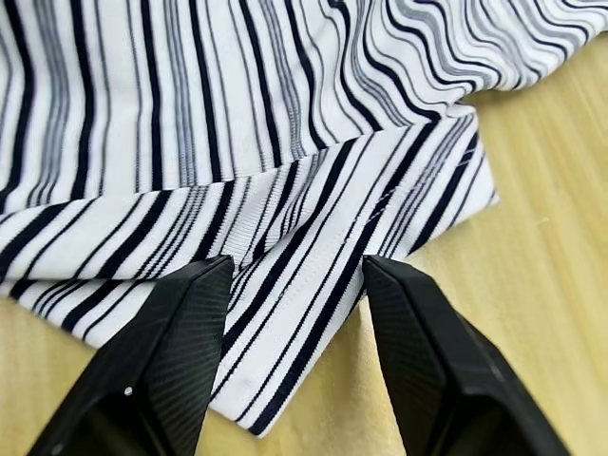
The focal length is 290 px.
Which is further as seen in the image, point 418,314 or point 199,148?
point 199,148

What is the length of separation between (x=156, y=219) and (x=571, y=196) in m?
0.174

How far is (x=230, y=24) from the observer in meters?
0.121

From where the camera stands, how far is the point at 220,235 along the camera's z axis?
10.4 centimetres

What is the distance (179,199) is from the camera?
0.105 meters

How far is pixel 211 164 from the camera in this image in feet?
0.362

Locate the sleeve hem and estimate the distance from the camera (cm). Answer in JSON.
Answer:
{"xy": [313, 275], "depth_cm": 10.4}

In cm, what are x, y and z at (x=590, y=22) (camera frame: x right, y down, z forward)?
(15.1, -11.7, 14.5)

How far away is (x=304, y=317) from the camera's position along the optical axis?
0.101m

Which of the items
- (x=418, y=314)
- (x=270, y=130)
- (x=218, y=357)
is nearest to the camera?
(x=418, y=314)

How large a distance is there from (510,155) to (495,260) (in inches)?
1.88

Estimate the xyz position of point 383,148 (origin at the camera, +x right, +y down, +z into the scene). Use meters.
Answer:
(0.032, -0.039, 0.117)

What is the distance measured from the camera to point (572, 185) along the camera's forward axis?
130 millimetres

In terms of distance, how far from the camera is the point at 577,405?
0.352ft

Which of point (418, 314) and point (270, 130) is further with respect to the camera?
point (270, 130)

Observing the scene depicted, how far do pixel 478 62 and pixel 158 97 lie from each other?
0.462ft

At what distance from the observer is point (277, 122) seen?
11.8cm

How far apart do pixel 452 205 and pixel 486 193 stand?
0.056ft
